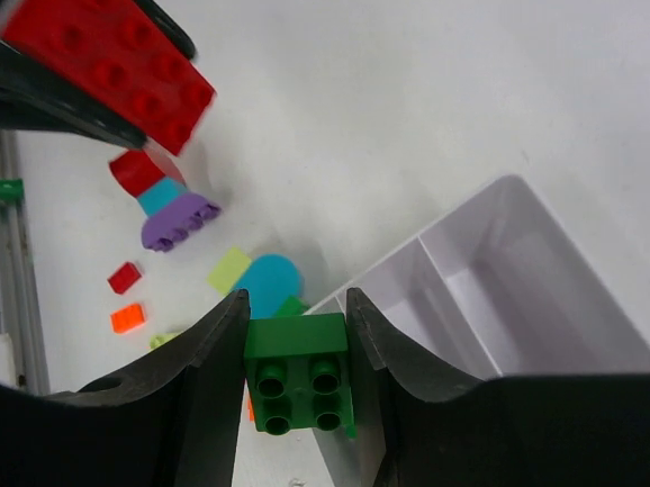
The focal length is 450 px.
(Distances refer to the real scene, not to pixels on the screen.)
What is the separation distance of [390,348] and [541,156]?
0.914 feet

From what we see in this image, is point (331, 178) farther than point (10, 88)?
Yes

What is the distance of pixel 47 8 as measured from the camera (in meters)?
0.12

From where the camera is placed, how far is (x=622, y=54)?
12.82 inches

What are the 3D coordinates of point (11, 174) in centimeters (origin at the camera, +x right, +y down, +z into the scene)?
(-32.9, -7.2, 45.4)

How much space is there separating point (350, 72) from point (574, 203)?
20.6cm

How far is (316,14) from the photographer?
412 millimetres

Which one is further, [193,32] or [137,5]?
[193,32]

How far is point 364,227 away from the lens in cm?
33.7

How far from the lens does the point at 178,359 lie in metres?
0.09

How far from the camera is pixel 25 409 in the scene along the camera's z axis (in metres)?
0.04

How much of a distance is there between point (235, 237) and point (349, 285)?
6.34 inches

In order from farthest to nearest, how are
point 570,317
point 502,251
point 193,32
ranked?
point 193,32, point 502,251, point 570,317

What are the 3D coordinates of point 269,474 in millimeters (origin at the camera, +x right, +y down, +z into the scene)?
(-38, 158, 301)

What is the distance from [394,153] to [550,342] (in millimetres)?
174

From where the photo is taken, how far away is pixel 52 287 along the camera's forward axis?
0.40 m

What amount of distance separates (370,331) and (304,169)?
27.6 centimetres

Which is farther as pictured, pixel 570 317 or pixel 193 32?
pixel 193 32

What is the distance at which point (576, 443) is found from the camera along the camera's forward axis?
32 millimetres

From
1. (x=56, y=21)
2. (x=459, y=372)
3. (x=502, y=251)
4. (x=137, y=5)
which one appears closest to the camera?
(x=459, y=372)

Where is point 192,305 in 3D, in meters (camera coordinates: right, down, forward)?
(-0.106, 0.050, 0.355)

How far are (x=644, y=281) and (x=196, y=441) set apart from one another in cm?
30.0

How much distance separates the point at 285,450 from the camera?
0.30 metres
